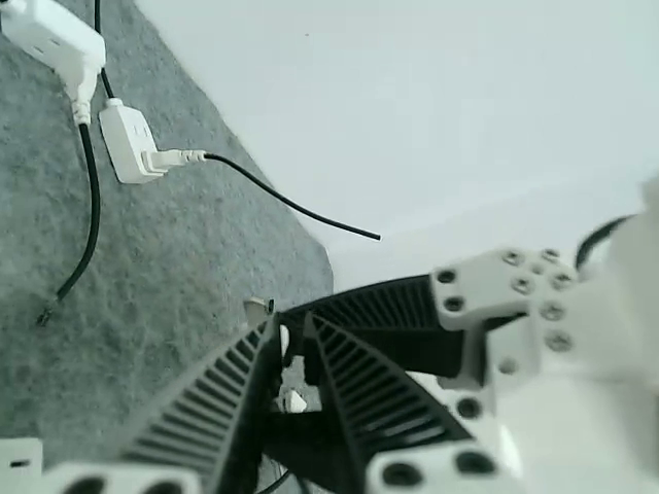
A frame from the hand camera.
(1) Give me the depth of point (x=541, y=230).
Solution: roughly 24.2 inches
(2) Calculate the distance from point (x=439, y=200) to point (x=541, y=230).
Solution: roughly 5.7 inches
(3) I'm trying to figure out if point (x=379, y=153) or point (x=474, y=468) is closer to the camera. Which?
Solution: point (x=474, y=468)
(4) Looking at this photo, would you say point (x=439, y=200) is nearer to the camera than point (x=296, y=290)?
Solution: no
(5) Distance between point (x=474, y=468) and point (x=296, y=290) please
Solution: roughly 16.0 inches
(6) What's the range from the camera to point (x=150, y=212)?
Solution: roughly 10.4 inches
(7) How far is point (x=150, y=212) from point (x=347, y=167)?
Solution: roughly 12.2 inches
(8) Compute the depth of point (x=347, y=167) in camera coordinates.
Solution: roughly 21.2 inches
